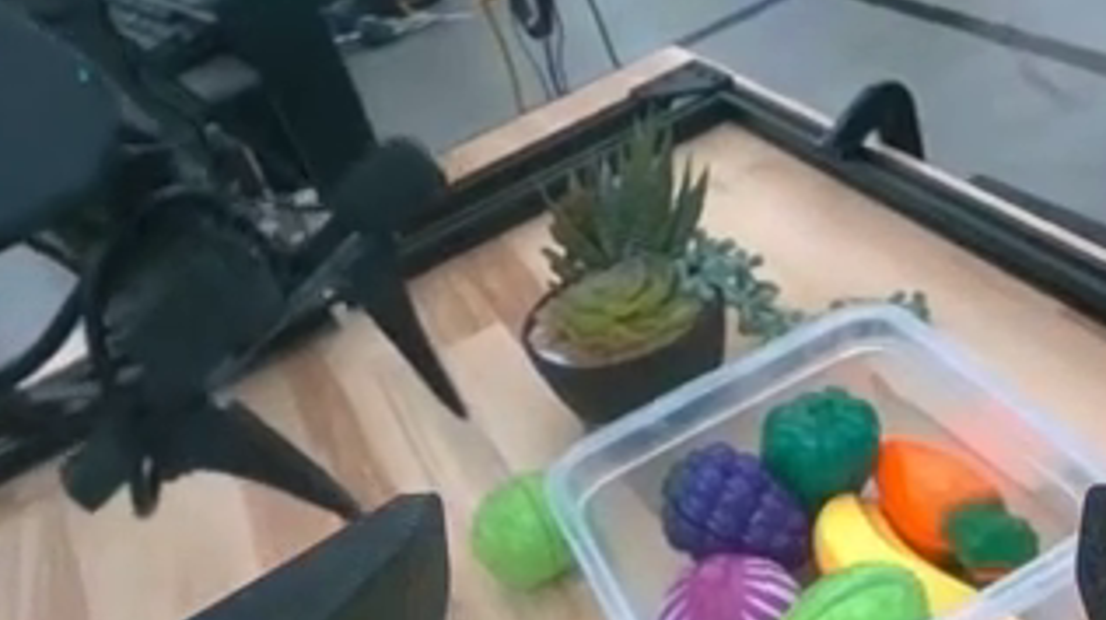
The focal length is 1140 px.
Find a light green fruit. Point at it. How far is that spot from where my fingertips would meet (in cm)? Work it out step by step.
Where the fingertips would meet: pixel (769, 529), depth ≈ 10.9 cm
Light green fruit: pixel (519, 541), depth ≈ 48.7 cm
Ahead = object depth − fingertip depth = 48.7 − 10.9 = 37.8 cm
Right of the fingertips ≈ -7.0 cm
Down from the fingertips ≈ 6.9 cm
Distance = √(ahead² + right² + down²) = √(37.8² + (-7.0)² + 6.9²) = 39.1 cm
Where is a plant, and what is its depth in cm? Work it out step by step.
Pixel: (621, 310)
Opposite edges: (538, 344), (685, 287)
Size in pixels = √((685 − 538)² + (344 − 287)²) = 158 px
Actual size ≈ 7.6 cm
Depth = focal length × actual size ÷ size in pixels = 1140 × 7.6 ÷ 158 = 54.8 cm
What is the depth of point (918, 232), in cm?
64.6
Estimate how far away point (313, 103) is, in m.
1.116
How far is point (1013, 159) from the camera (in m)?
2.301
